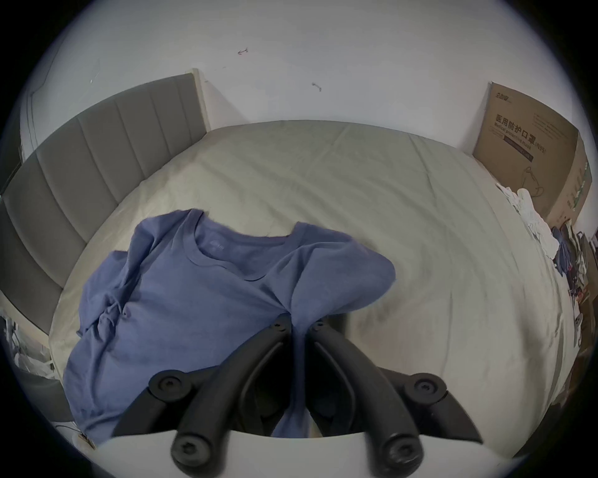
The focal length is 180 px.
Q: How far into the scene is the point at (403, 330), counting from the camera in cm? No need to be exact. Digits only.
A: 14
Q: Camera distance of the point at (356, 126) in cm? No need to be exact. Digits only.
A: 64
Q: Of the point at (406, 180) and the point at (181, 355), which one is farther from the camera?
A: point at (406, 180)
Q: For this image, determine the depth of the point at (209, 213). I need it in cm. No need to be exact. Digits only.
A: 27
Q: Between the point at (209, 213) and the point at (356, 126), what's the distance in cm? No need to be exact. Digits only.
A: 70
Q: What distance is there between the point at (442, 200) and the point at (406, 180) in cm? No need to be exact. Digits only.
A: 9
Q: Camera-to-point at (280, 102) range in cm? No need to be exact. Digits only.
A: 67
